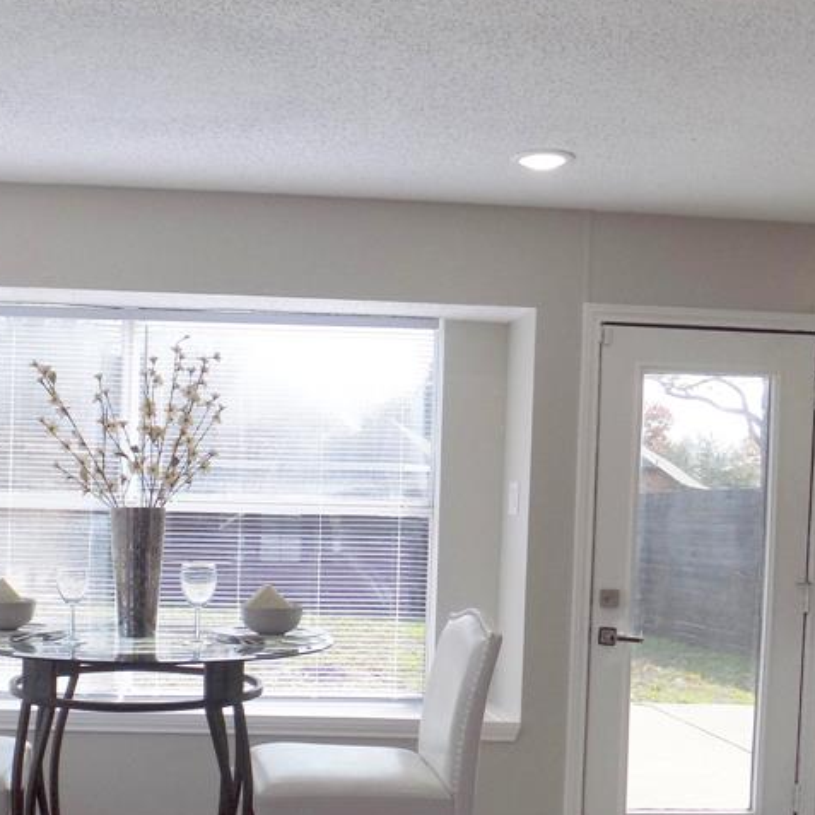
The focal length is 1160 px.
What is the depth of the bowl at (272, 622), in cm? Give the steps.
Endpoints: (242, 621), (300, 620)
Physical span ≈ 14.0 cm
Span in pixels = √((300 - 242)² + (621 - 620)²) = 58 px
Distance = focal length · physical span / span in pixels = 1160 · 14.0 / 58 = 280.0 cm
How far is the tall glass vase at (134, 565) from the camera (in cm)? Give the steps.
Endpoints: (137, 507), (137, 639)
Physical span ≈ 30.7 cm
Span in pixels = 639 - 507 = 132 px
Distance = focal length · physical span / span in pixels = 1160 · 30.7 / 132 = 269.8 cm
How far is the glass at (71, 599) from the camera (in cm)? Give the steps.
Endpoints: (70, 567), (70, 639)
Physical span ≈ 15.8 cm
Span in pixels = 639 - 567 = 72 px
Distance = focal length · physical span / span in pixels = 1160 · 15.8 / 72 = 254.6 cm
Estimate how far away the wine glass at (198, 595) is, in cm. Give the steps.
Endpoints: (197, 561), (197, 640)
Physical span ≈ 18.6 cm
Span in pixels = 640 - 561 = 79 px
Distance = focal length · physical span / span in pixels = 1160 · 18.6 / 79 = 273.1 cm
